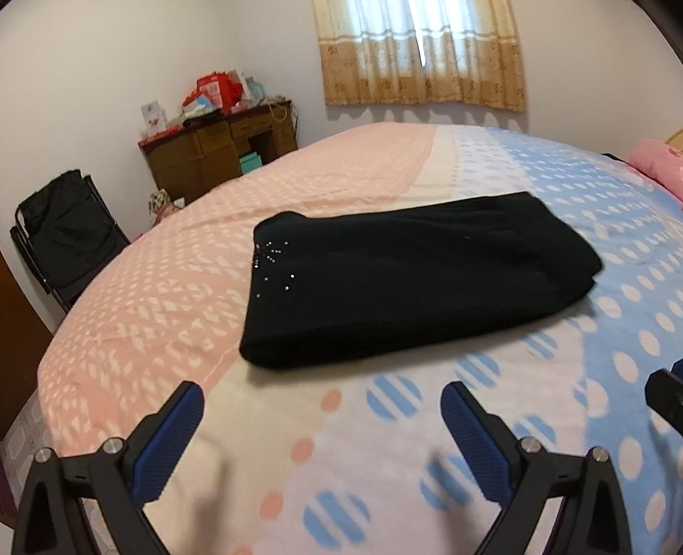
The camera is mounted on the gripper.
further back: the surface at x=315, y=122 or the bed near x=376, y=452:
surface at x=315, y=122
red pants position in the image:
not in the image
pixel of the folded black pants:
x=404, y=277
